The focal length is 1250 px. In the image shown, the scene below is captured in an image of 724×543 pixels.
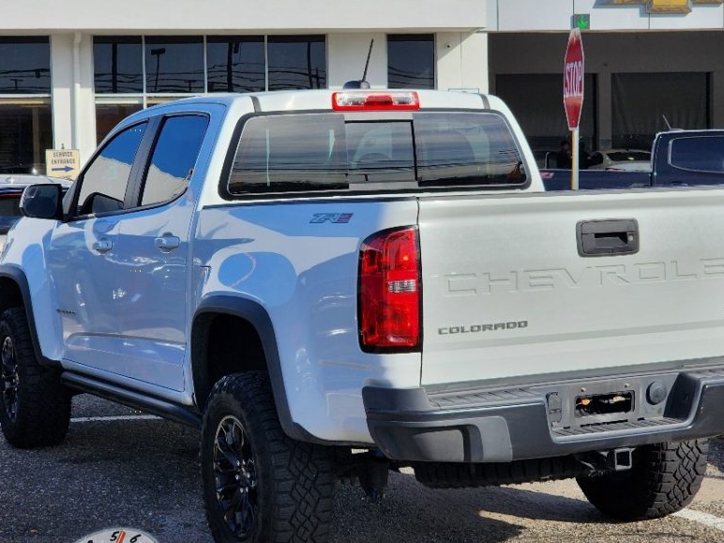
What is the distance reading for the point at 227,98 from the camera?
223 inches

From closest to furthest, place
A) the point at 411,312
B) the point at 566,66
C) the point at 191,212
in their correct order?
the point at 411,312 < the point at 191,212 < the point at 566,66

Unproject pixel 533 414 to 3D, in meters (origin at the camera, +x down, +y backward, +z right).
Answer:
(0.49, -4.25, 0.59)

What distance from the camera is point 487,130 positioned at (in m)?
6.20

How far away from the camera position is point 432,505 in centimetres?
599

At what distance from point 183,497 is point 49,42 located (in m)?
21.3

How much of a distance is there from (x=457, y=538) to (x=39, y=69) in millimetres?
22340

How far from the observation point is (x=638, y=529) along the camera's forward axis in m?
5.50

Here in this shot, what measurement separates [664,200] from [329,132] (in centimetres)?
182

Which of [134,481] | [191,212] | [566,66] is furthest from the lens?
[566,66]

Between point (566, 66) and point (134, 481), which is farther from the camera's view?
point (566, 66)

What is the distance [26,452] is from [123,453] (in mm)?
569

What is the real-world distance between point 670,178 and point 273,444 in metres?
11.2

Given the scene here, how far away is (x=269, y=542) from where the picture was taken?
4.62 meters

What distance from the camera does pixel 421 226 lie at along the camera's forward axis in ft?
13.6

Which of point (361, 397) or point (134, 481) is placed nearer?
point (361, 397)

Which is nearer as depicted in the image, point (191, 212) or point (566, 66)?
point (191, 212)

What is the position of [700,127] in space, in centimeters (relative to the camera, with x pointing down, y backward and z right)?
(-436, -3738, 1020)

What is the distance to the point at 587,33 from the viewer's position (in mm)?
34087

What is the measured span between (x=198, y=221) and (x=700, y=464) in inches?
95.5

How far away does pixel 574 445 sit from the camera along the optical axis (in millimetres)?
4335

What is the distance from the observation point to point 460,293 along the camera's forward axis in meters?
4.23

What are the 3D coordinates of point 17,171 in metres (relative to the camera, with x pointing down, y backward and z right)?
(-2.09, -26.11, -7.17)
